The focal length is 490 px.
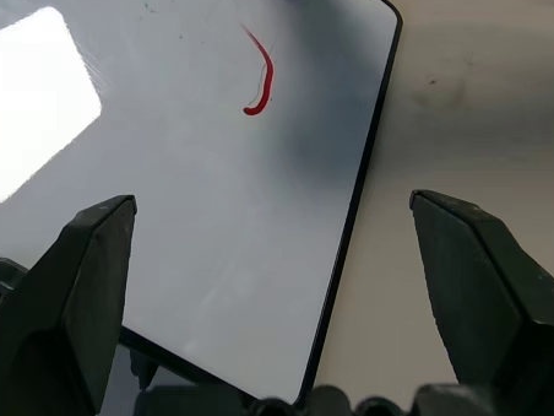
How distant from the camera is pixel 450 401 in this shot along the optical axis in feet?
0.214

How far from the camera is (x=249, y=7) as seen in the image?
0.882ft

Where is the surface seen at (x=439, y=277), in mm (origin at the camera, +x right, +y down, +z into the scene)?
(38, 16, 117)

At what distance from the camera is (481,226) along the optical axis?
107 mm

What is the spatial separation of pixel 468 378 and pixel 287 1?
25.0 centimetres

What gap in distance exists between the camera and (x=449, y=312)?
0.366ft

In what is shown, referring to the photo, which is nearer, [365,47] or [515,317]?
[515,317]

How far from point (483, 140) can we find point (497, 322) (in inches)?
8.11

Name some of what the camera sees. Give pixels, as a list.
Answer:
- board [153,53]

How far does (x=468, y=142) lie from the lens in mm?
278

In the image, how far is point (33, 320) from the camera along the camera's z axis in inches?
2.73

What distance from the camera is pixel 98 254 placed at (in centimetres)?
8.9

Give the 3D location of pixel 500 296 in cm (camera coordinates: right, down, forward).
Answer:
(4.1, 1.6, 9.3)

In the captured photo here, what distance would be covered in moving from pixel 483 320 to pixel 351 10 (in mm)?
279

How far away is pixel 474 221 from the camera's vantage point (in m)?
0.109

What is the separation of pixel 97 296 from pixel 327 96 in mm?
226
